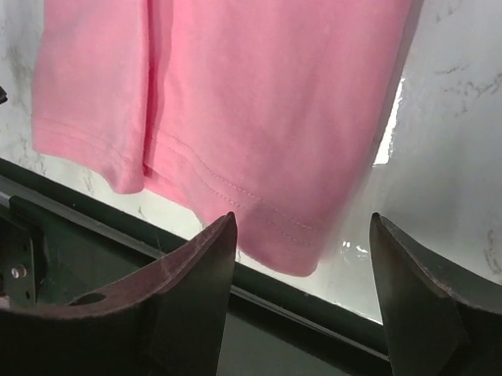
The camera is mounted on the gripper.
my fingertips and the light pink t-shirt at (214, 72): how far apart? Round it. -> 8 cm.
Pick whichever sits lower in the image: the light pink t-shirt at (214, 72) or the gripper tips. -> The gripper tips.
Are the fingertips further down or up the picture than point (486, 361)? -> Up.
